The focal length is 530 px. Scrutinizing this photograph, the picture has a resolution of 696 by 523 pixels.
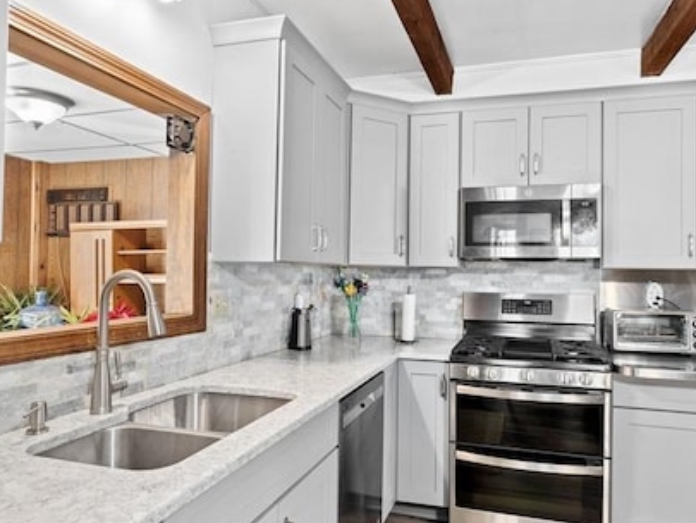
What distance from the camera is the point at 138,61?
1.82m

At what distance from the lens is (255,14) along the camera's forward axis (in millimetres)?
2504

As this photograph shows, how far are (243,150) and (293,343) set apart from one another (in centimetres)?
109

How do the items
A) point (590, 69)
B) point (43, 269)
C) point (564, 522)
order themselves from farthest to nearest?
point (590, 69)
point (564, 522)
point (43, 269)

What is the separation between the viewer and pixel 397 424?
2776 mm

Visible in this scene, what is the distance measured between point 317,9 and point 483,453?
229 centimetres

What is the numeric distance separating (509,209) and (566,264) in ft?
1.69

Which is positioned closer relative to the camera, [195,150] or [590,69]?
[195,150]

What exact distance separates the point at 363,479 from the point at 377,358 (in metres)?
0.57

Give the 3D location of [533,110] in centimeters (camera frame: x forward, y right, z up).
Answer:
(294, 106, 85)

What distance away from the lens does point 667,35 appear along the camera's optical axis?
2.36 metres

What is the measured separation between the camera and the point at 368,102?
312 centimetres

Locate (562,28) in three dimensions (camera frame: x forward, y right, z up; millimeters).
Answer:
(2633, 1095, 1183)

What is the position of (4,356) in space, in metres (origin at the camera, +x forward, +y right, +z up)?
(1.40, -0.87, -0.24)

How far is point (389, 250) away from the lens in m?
3.14

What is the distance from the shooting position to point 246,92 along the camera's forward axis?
2191mm

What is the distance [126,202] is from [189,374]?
757mm

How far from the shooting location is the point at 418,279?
3415 millimetres

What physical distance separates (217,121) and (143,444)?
4.25 feet

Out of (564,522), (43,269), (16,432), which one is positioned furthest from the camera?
(564,522)

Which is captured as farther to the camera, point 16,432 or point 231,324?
point 231,324

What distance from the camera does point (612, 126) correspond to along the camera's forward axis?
280 centimetres
